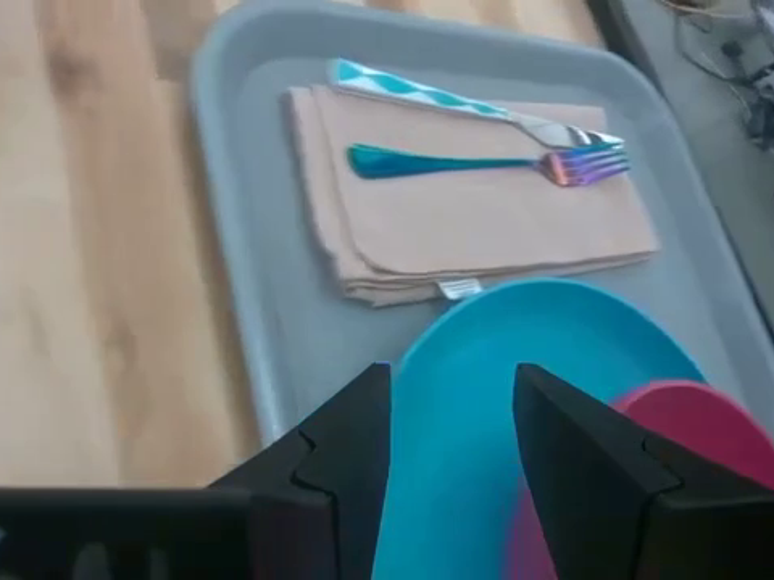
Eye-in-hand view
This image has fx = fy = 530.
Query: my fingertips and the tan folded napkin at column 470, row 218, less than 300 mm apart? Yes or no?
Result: yes
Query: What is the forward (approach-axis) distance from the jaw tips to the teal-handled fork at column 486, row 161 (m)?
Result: I'd say 0.222 m.
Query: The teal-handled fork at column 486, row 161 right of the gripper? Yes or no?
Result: yes
